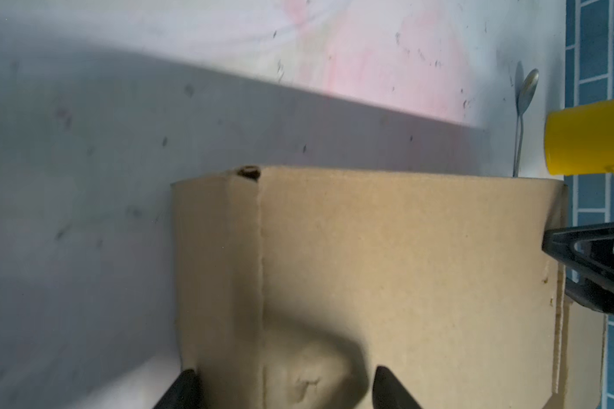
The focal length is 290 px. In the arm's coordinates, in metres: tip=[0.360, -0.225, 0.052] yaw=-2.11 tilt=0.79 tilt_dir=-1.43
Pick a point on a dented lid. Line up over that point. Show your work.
Dented lid: pixel (397, 265)
Spot straight below the gripper: (280, 382)
Error right in the picture ≈ 0.040 m
Error up in the picture ≈ 0.033 m
Picture right, in the arm's axes = (cos(yaw), sin(yaw)) = (cos(-2.11), sin(-2.11)) = (-0.513, -0.858)
Picture up, in the arm's axes = (-sin(yaw), cos(yaw)) = (0.858, -0.513)
Move = error right · picture right + error up · picture up = 0.040 · (-0.513, -0.858) + 0.033 · (0.858, -0.513) = (0.008, -0.051) m
Target = tip + move = (0.360, -0.225) + (0.008, -0.051) = (0.368, -0.276) m
Length of the move = √(0.008² + (-0.051)²) = 0.052 m
Lined up before the move (within 0.02 m)? 0.052 ≥ 0.02, so no
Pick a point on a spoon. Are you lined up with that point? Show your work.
Spoon: pixel (521, 106)
Spot straight below the gripper: (280, 382)
Error right in the picture ≈ 0.383 m
Error up in the picture ≈ 0.168 m
Picture right, in the arm's axes = (cos(yaw), sin(yaw)) = (cos(-2.11), sin(-2.11)) = (-0.513, -0.858)
Picture up, in the arm's axes = (-sin(yaw), cos(yaw)) = (0.858, -0.513)
Move = error right · picture right + error up · picture up = 0.383 · (-0.513, -0.858) + 0.168 · (0.858, -0.513) = (-0.052, -0.415) m
Target = tip + move = (0.360, -0.225) + (-0.052, -0.415) = (0.308, -0.640) m
Length of the move = √((-0.052)² + (-0.415)²) = 0.418 m
Lined up (within 0.02 m)? 0.418 ≥ 0.02, so no
